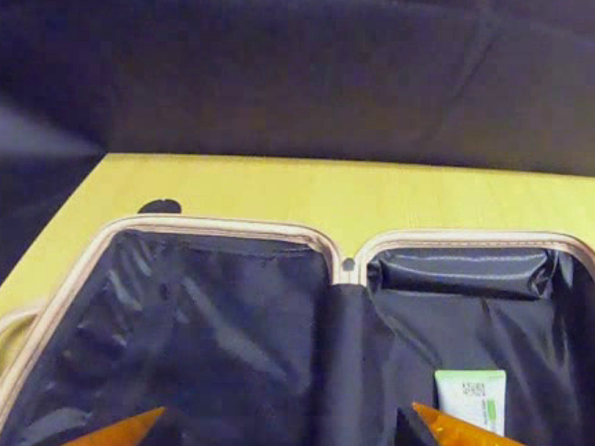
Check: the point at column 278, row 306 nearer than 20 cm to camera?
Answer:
Nope
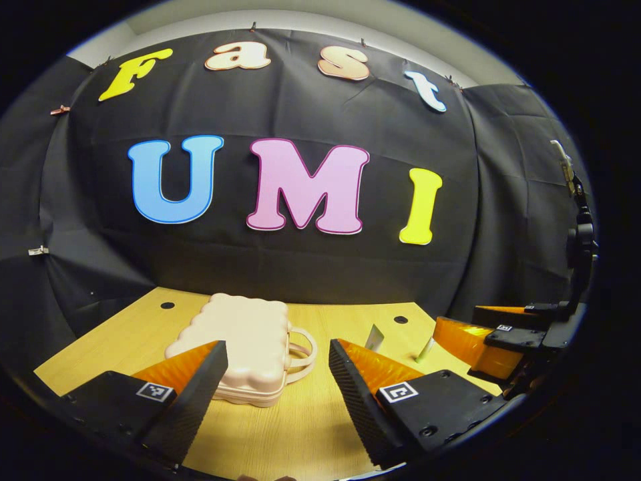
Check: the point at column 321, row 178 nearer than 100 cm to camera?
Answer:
Yep
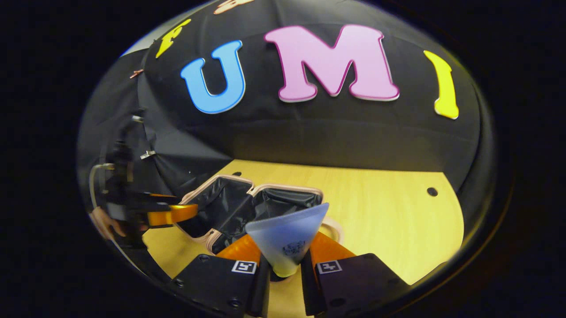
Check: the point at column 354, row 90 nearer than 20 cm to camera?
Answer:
Nope
